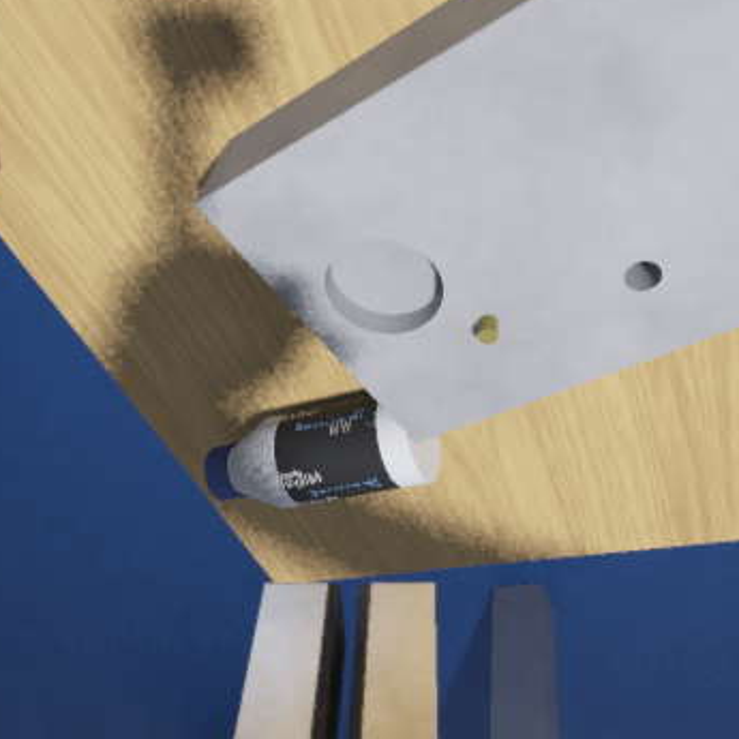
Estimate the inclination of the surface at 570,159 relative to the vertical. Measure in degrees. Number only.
90
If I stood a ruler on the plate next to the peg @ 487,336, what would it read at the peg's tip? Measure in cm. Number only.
1
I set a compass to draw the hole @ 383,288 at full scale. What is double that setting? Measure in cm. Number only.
5
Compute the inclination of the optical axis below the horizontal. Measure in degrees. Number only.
45
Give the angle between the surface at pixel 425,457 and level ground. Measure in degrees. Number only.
89
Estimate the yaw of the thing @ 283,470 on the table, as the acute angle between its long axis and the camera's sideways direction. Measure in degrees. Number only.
24
